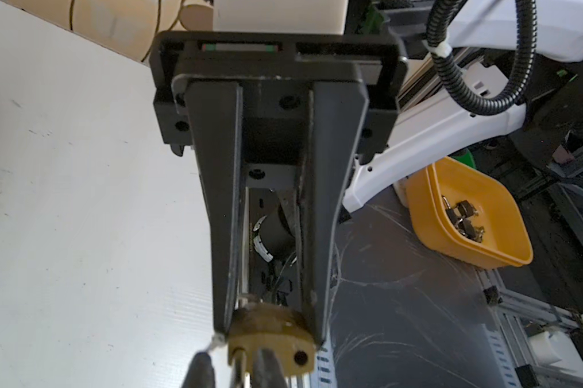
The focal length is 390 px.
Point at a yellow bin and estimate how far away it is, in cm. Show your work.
Position in the image: (451, 186)
Endpoints: (405, 187), (530, 244)
Size in the image = √((530 − 405)² + (244 − 187)²) = 137 px
True size ≈ 25.6 cm
Distance from the camera = focal length × true size / size in the image = 390 × 25.6 / 137 = 72.9 cm
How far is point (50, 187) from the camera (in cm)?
43.2
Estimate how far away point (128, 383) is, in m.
0.357
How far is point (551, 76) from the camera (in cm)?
35.2
